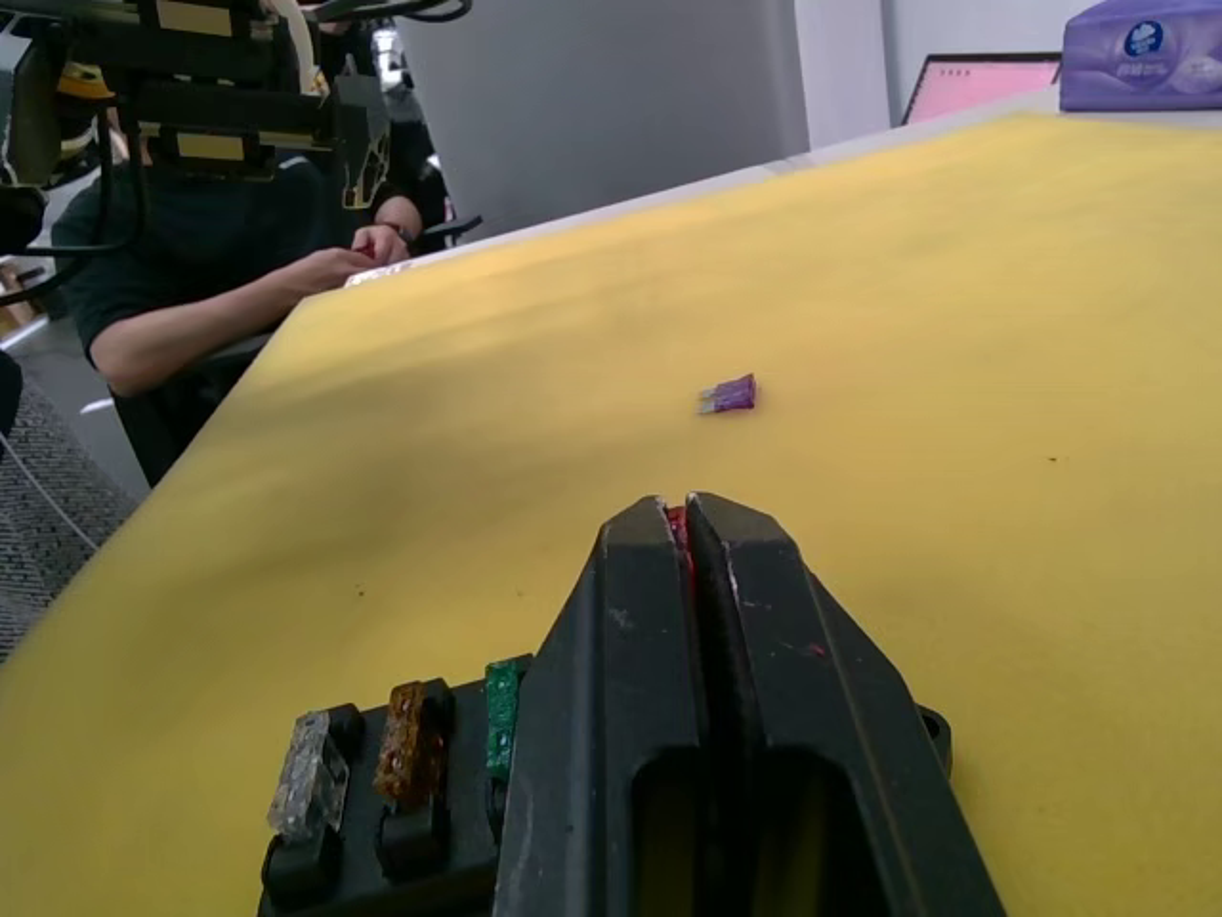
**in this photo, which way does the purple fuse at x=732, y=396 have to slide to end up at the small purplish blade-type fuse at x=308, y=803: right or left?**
left

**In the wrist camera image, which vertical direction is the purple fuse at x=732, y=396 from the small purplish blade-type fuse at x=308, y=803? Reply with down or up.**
up

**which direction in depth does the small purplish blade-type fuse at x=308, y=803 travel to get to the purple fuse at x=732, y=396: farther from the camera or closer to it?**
farther

